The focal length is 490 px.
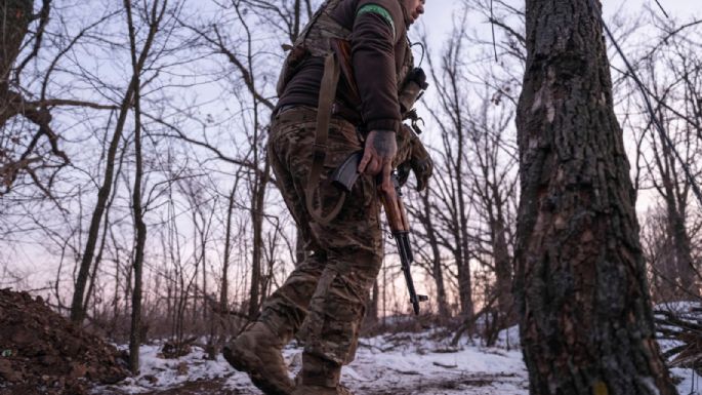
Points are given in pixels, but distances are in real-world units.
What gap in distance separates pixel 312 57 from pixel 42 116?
5.28m

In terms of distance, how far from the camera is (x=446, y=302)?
9367mm

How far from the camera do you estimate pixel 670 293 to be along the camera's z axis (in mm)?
4047

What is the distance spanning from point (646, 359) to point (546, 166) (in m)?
0.51

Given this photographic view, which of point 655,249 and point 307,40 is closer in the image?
point 307,40

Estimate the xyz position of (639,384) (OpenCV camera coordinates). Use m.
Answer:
(0.62, 0.40, 1.06)

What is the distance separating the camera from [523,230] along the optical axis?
1.31 meters

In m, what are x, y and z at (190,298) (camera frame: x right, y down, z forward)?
(-1.41, 0.88, 4.32)

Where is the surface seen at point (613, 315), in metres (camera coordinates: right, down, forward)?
(0.59, 0.26, 1.11)

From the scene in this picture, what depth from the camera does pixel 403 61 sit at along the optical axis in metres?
2.32

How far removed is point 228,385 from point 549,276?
2.48 meters

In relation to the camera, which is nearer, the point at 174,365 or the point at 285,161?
the point at 285,161

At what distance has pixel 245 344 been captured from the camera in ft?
6.38

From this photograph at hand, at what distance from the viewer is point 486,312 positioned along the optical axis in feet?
20.4

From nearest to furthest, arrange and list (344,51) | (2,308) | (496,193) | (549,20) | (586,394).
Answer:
(586,394) < (549,20) < (344,51) < (2,308) < (496,193)

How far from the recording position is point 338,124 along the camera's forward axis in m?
2.10

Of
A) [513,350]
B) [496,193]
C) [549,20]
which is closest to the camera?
[549,20]

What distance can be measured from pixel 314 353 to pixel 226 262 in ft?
10.4

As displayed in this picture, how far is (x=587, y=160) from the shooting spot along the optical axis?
1.26m

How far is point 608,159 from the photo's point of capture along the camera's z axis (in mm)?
1279

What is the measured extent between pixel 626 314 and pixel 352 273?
1.03 m

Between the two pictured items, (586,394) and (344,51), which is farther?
(344,51)

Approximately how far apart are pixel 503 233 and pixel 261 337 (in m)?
7.42
